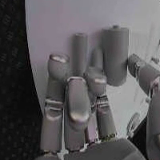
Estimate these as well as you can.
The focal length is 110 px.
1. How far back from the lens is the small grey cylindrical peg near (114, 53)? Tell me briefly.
12.4 cm or so.
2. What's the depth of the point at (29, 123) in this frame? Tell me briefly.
The camera is 13.5 cm from the point at (29, 123).
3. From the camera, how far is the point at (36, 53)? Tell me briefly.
It's about 10.6 cm away.
